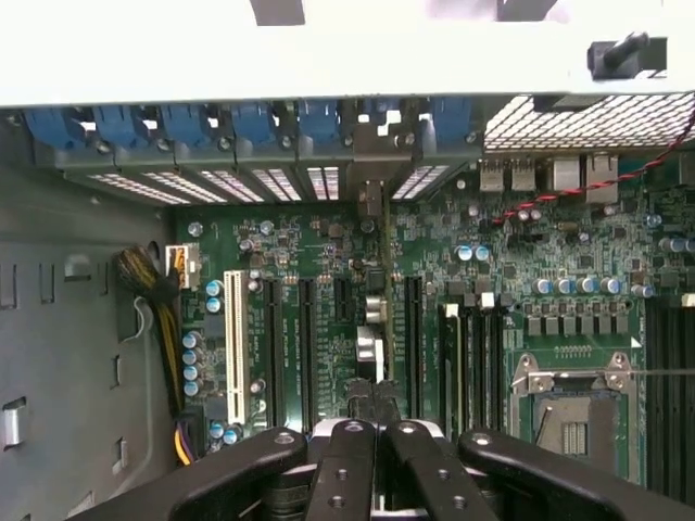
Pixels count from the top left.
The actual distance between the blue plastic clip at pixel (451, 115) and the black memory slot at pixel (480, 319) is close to 14.9 centimeters.
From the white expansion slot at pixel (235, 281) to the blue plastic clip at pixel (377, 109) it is 13.7 centimeters.
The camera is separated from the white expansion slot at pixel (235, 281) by 23.6 centimeters.
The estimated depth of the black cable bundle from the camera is 17.9 centimeters.
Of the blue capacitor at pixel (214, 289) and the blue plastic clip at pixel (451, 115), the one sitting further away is the blue capacitor.
